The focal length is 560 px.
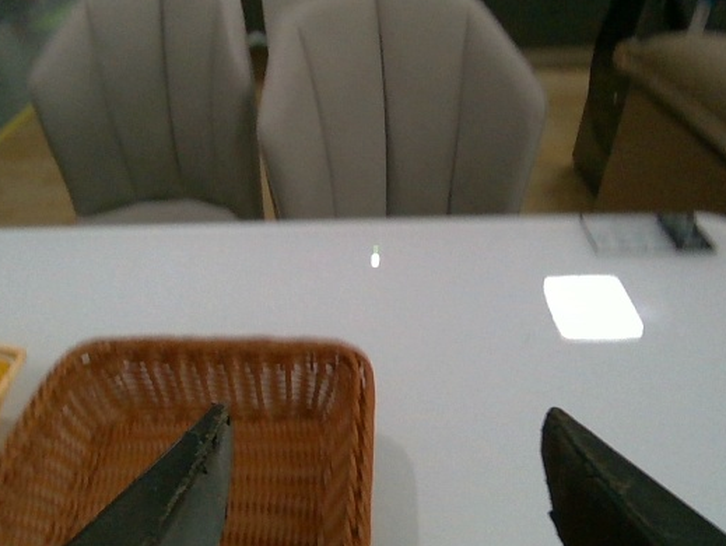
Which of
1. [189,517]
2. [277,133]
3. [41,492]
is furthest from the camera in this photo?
[277,133]

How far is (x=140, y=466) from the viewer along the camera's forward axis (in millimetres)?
394

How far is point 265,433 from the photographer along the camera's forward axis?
16.47 inches

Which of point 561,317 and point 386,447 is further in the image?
point 561,317

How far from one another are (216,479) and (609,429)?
44.1 cm

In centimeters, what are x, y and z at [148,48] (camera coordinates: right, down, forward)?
(-39.9, -41.8, 103.4)

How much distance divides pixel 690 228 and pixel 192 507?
73.7cm

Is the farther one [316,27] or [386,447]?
[316,27]

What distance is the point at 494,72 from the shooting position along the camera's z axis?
89.7 cm

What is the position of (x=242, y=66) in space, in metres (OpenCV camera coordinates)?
(-0.217, -0.371, 1.008)

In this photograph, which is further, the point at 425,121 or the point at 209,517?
the point at 425,121

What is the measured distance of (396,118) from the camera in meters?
0.95

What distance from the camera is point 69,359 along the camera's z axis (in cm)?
40.8

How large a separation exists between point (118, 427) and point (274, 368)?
0.445 feet

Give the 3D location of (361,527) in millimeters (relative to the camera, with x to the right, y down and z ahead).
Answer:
(-1, 142, 304)

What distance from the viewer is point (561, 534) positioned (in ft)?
0.29

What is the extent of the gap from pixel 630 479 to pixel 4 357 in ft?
1.57

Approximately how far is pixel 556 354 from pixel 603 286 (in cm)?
12.9

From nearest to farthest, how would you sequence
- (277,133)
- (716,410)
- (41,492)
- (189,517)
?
(189,517)
(41,492)
(716,410)
(277,133)

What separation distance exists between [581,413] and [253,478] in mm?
272

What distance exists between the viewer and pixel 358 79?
0.92m

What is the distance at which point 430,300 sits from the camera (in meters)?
0.58

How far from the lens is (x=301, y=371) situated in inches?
16.33
